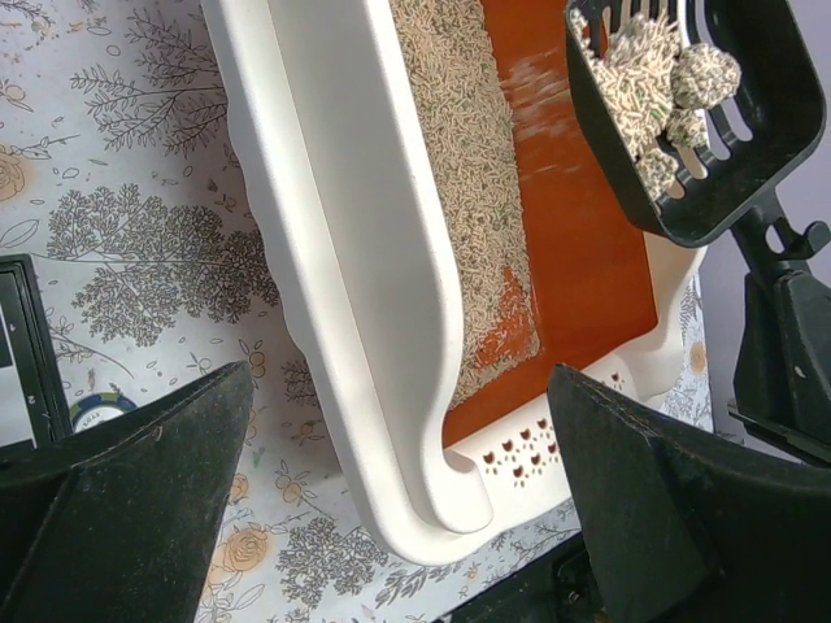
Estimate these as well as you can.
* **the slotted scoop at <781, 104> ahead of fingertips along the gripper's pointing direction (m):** 0.138
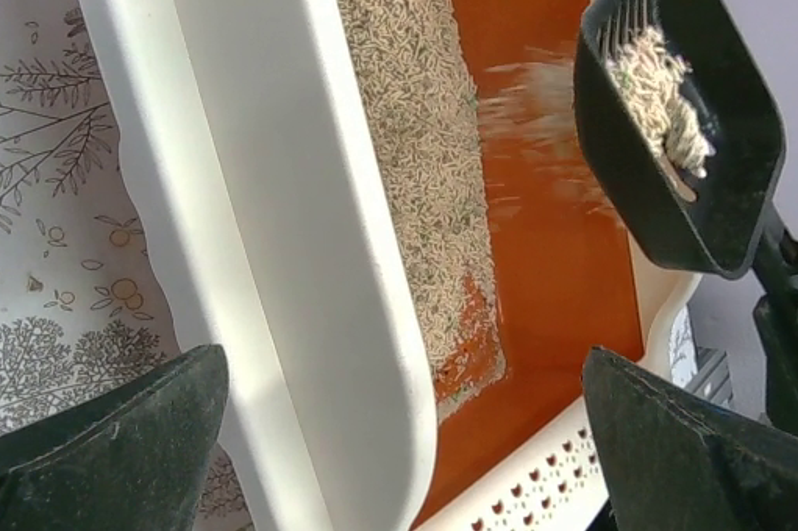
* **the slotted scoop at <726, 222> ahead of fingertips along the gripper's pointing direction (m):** 0.090
